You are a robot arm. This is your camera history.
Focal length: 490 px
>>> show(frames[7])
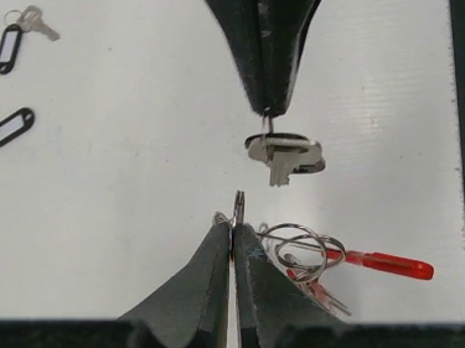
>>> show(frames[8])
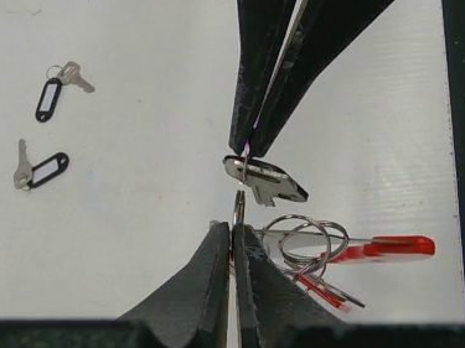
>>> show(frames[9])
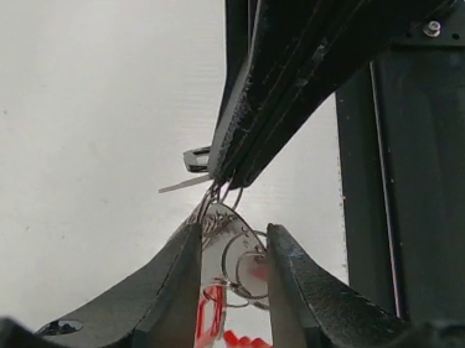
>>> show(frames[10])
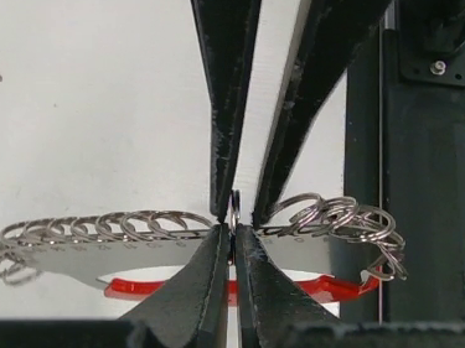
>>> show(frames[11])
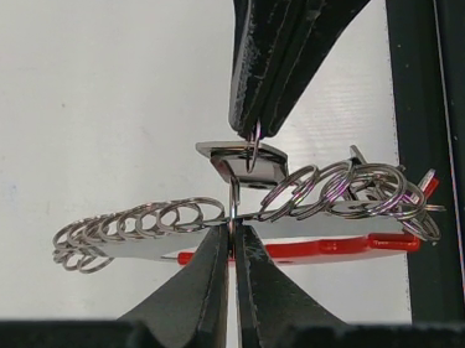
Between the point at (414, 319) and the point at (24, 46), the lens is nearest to the point at (414, 319).
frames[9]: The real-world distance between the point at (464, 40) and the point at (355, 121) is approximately 0.123 meters.
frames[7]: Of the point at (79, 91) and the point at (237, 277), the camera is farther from the point at (79, 91).
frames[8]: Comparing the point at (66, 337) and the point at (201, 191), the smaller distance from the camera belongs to the point at (66, 337).
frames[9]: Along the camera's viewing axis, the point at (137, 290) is 0.094 meters out.
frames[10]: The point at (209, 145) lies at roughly 0.423 meters from the camera.
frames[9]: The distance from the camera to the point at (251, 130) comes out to 0.124 meters.
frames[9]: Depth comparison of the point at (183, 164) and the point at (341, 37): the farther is the point at (183, 164).
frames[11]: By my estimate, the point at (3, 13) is 0.432 meters from the camera.
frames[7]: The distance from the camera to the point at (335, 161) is 0.321 meters.
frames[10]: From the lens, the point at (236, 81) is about 0.123 meters away.
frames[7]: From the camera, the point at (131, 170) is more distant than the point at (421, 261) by 0.079 meters.
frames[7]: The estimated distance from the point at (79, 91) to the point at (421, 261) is 0.291 meters.
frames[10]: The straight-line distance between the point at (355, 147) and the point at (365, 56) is 0.103 meters.
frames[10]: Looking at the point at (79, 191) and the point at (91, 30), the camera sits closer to the point at (79, 191).
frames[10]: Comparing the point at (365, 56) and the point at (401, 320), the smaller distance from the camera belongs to the point at (401, 320).
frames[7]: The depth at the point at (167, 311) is 0.082 meters.
